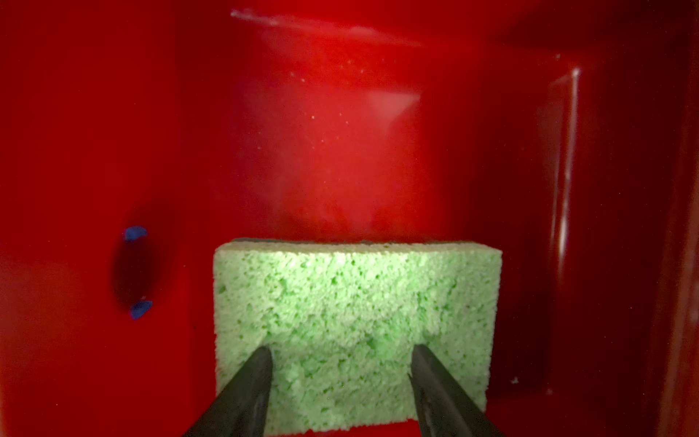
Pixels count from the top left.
Camera-to-spot at pixel [528, 91] range? Tell me briefly. Close to 12.8 centimetres.
Estimate how far from the lens the spot at pixel [419, 139] is. Tell me briefly. Roughly 11.9 centimetres from the viewpoint.
Let me check the distance from the spot at pixel [398, 311] to the spot at pixel [528, 91]. Answer in a sentence. I'd say 12.7 centimetres.
From where the camera is, is the spot at pixel [417, 400] the more distant one compared to the spot at pixel [473, 142]? no
Less than 17 centimetres from the camera: is that where the spot at pixel [398, 311] is? yes
depth of the spot at pixel [630, 196]
Tell me briefly. Roughly 10.8 centimetres.
The spot at pixel [204, 140]: less than 20 centimetres from camera? yes
